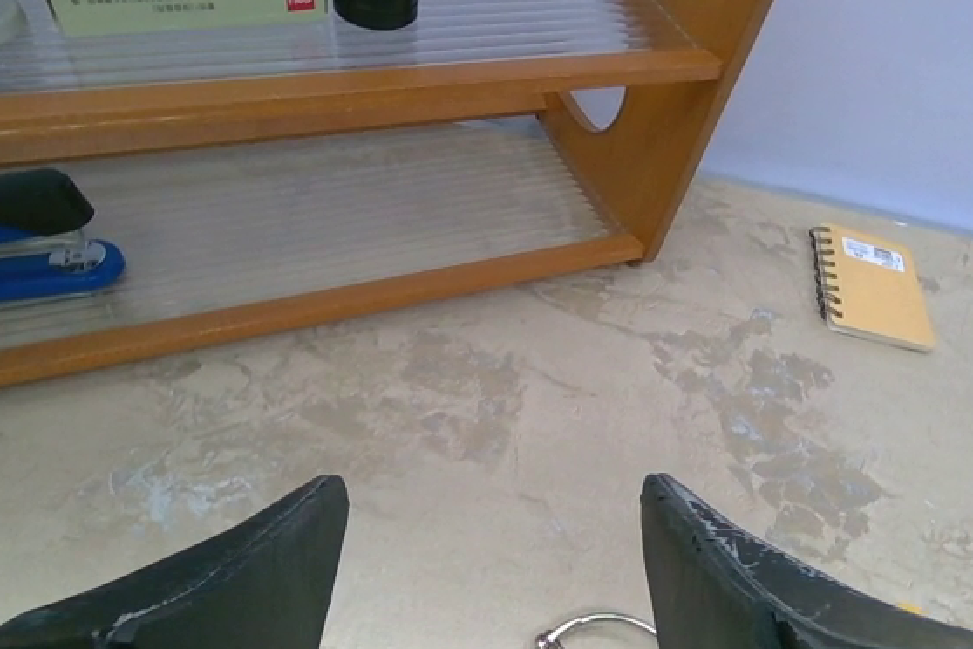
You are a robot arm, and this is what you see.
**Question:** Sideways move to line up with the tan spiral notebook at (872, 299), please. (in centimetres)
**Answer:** 26.0 right

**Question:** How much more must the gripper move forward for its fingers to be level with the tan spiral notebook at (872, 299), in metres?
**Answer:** 0.290

